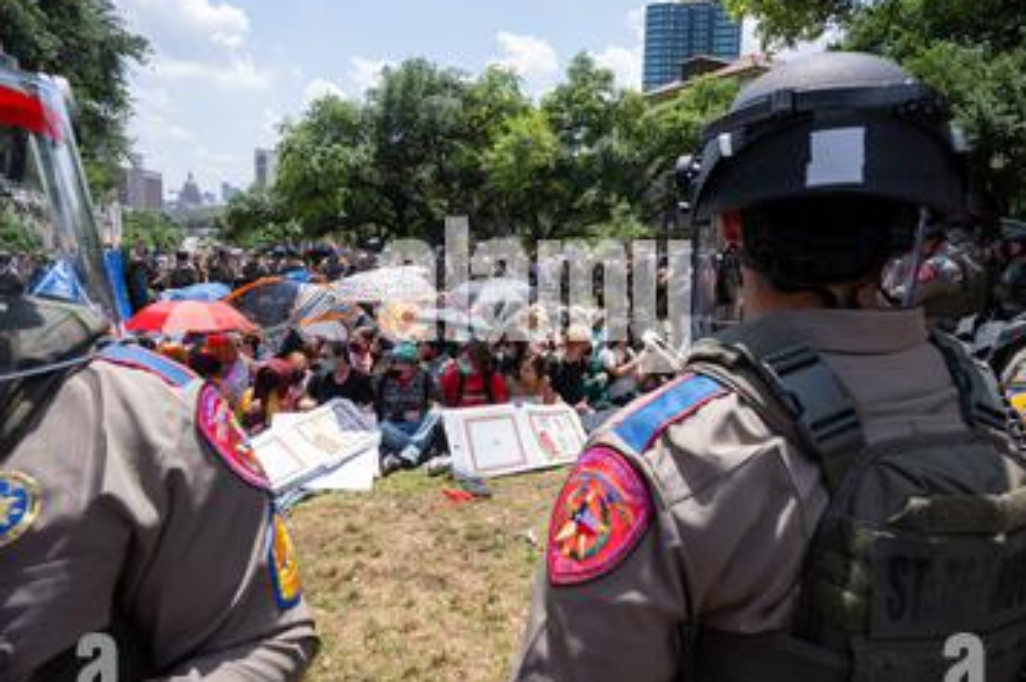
(1) Tell me if the police officer at x=802, y=469 is beyond 20 inches from the camera.
Solution: Yep.
(2) How far into the scene is the riot helmet at x=828, y=171, counting from the camera? [inches] No need to be exact.
Solution: Approximately 39 inches.
(3) Give the depth of point x=663, y=498 relative to the camera. [inches] No need to be exact.
Solution: Approximately 37 inches.
(4) At what distance from the camera does point x=813, y=458 appear? [inches] No need to be exact.
Solution: Approximately 38 inches.
(5) Depth of point x=648, y=642 from the viewer? [inches] No need to be exact.
Solution: Approximately 37 inches.
